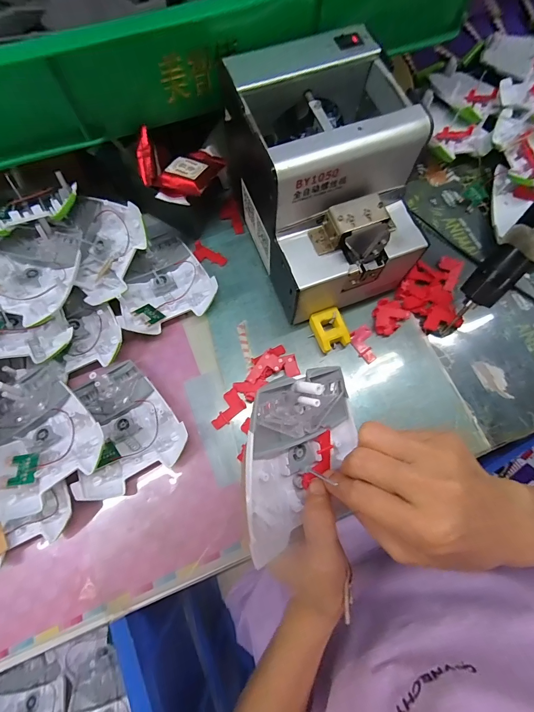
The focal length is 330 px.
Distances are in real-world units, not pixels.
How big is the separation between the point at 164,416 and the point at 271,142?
0.878ft

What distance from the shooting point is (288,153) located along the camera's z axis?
8.86 inches

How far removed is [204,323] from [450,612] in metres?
0.321

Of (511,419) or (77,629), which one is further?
(511,419)

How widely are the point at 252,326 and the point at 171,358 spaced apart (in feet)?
0.291

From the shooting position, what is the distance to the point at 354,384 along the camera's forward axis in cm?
32.7

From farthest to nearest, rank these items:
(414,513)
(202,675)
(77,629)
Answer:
(202,675) > (77,629) > (414,513)

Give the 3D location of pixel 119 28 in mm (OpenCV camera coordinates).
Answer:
(-119, -265, 263)

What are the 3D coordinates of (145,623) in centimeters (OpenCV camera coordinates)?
(-13.9, 30.6, 37.1)

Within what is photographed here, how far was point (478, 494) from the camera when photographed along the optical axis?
0.176 m

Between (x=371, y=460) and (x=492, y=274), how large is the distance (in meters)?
0.226

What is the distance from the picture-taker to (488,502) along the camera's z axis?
0.180 meters

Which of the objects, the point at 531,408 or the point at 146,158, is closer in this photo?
the point at 146,158

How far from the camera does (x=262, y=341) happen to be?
0.337 meters

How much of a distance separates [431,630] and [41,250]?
0.462 m

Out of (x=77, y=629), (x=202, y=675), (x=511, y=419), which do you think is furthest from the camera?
(x=202, y=675)

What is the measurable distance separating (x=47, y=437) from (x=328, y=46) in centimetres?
39.2

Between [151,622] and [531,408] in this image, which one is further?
[151,622]

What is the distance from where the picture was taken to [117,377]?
12.32 inches

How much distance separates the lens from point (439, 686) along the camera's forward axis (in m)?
0.188

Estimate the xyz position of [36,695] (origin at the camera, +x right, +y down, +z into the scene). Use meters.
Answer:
(-0.265, 0.391, 0.374)

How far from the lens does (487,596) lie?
24.2cm

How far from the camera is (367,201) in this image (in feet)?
0.852
